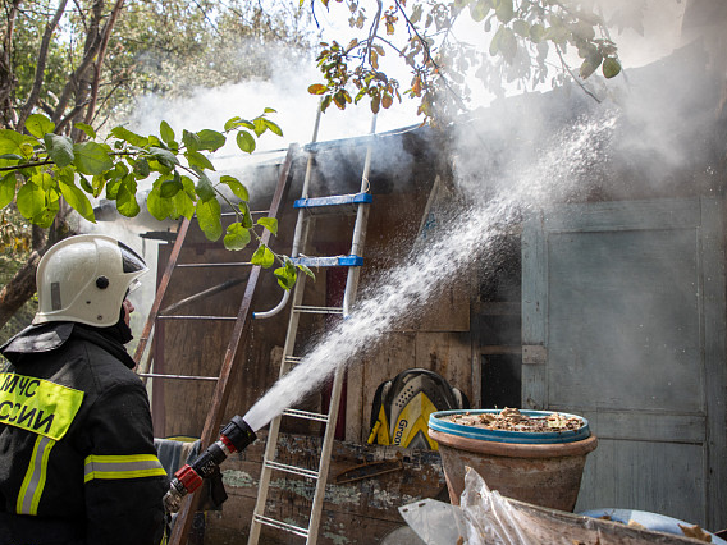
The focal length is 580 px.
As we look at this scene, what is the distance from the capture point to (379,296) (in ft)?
16.6

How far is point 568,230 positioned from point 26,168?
343 centimetres

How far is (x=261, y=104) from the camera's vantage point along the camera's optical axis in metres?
7.26

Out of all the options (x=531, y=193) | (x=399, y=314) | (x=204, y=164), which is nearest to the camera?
(x=204, y=164)

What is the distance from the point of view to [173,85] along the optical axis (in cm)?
1425

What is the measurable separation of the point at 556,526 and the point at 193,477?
4.62 feet

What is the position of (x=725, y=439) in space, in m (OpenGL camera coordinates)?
(2.21, -1.02, -3.64)

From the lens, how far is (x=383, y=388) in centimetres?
501

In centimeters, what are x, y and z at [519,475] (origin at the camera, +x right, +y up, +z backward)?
(66, -87, -249)

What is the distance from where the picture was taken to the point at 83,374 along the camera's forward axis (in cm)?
201

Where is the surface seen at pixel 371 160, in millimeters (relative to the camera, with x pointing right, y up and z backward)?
(65, 920, -4775)

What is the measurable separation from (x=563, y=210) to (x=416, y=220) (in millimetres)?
1345

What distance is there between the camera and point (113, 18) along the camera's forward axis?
6.10 m

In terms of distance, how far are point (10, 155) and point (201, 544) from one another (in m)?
4.63

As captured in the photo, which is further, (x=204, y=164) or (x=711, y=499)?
(x=711, y=499)

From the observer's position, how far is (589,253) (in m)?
4.04

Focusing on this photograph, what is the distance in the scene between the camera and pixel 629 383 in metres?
3.84

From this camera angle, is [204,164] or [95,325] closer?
[204,164]

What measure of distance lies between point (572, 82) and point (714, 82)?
85 centimetres

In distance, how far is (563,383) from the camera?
3.96 m

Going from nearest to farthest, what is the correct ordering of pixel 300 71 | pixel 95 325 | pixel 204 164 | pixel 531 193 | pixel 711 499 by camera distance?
1. pixel 204 164
2. pixel 95 325
3. pixel 711 499
4. pixel 531 193
5. pixel 300 71

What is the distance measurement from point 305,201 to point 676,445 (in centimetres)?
311

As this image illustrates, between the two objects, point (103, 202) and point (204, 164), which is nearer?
point (204, 164)
